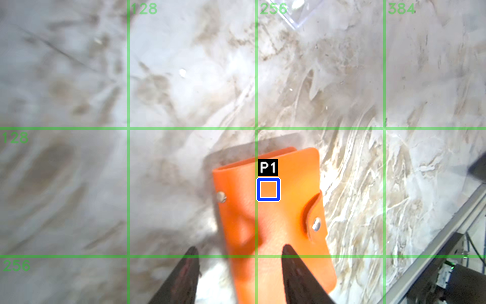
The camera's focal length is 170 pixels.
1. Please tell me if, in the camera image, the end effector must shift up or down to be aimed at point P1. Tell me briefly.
Up.
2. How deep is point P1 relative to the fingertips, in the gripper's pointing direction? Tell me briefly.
It's 2.2 cm.
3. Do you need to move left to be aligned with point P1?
no
